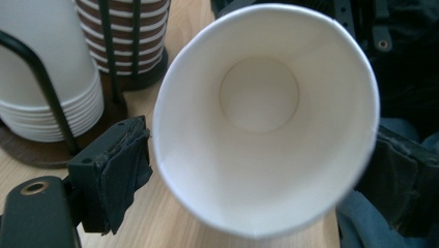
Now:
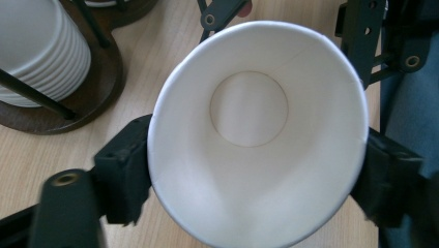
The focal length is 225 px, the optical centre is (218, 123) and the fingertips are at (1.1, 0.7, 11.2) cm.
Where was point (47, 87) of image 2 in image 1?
[72, 122]
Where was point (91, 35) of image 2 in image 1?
[109, 93]
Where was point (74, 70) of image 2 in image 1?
[91, 115]
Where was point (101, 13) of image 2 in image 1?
[121, 80]
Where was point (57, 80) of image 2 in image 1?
[78, 119]
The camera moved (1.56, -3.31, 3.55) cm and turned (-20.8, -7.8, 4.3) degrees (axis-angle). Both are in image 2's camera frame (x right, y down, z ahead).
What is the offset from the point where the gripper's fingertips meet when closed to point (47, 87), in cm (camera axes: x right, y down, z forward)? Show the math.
Same point in image 1: (72, 122)
Lens distortion: small
Corrected for the turn = (72, 122) rotated by (20.8, 7.8, -4.3) degrees = (103, 50)
Parallax in x = 103 − 47 = 56 px
Pixels from centre = 103 − 218 = -115 px
Depth = (focal length × move right − pixels from centre × move ahead) / parallax = (225 × 1.56 − (-115) × 3.55) / 56 = (351 − (-408.25)) / 56 = 759.25 / 56 = 13.6 cm
Right of the camera ≈ -10.5 cm
Down from the camera ≈ -2.2 cm
From the fingertips = (right, down, depth) − fingertips = (-10.5, -2.2, 13.6) − (1.1, 0.7, 11.2) = (-11.6, -2.9, 2.4) cm
Between the fingers? no
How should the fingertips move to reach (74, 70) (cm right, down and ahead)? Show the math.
Same point in image 1: (91, 115)
Lens distortion: small
Corrected for the turn = (91, 115) rotated by (20.8, 7.8, -4.3) degrees = (118, 41)
Parallax in x = 118 − 74 = 44 px
Pixels from centre = 118 − 218 = -100 px
Depth = (focal length × move right − pixels from centre × move ahead) / parallax = (225 × 1.56 − (-100) × 3.55) / 44 = (351 − (-355)) / 44 = 706 / 44 = 16.0 cm
Right of the camera ≈ -10.4 cm
Down from the camera ≈ -3.8 cm
From the fingertips = (right, down, depth) − fingertips = (-10.4, -3.8, 16.0) − (1.1, 0.7, 11.2) = (-11.5, -4.5, 4.8) cm
Between the fingers? no
